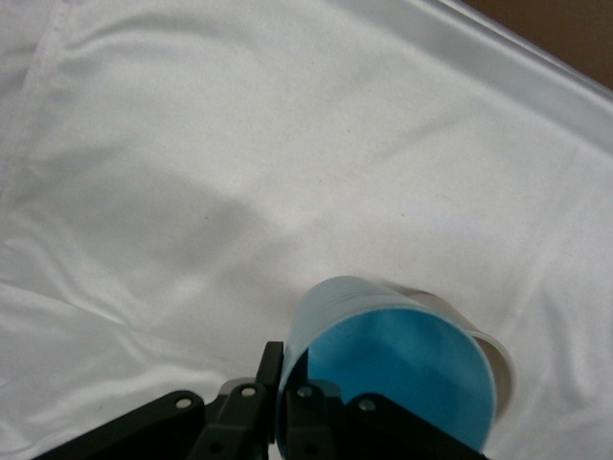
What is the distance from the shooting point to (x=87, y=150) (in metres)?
0.300

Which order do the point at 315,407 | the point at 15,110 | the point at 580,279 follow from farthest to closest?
the point at 580,279
the point at 15,110
the point at 315,407

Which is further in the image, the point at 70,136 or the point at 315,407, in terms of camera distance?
the point at 70,136

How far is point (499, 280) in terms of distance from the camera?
0.338m

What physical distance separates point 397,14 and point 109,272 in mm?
320

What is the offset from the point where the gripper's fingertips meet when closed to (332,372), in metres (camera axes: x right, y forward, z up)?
(0.023, 0.035, -0.012)

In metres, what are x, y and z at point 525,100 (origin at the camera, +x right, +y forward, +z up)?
(0.180, 0.307, 0.112)

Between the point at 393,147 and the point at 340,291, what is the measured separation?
153mm

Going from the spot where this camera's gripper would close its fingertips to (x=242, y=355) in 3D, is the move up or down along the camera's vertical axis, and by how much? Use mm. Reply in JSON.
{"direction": "down", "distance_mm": 49}

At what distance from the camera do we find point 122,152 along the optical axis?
0.302 metres

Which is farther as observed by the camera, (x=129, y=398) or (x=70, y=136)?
(x=129, y=398)

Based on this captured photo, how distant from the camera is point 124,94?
293 mm

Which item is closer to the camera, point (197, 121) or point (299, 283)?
point (197, 121)

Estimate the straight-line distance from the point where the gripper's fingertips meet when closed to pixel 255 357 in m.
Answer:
0.189

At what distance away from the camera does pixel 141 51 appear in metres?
0.287

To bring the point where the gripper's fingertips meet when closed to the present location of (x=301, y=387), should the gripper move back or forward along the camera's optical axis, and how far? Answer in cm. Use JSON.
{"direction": "back", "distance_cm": 4.2}

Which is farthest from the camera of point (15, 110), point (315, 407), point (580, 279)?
point (580, 279)

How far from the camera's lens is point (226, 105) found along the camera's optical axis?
0.298 meters

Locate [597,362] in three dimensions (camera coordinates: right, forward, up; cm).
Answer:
(28.1, 36.0, -12.6)

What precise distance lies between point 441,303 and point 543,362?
12.7 cm

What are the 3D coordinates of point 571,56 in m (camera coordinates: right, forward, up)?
(0.214, 0.301, 0.146)

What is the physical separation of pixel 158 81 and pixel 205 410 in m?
0.265

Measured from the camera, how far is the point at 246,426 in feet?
0.310

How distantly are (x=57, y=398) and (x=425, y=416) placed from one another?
0.342 meters

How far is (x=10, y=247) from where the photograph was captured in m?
0.312

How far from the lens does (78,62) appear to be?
28.7cm

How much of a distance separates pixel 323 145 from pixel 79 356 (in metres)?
0.289
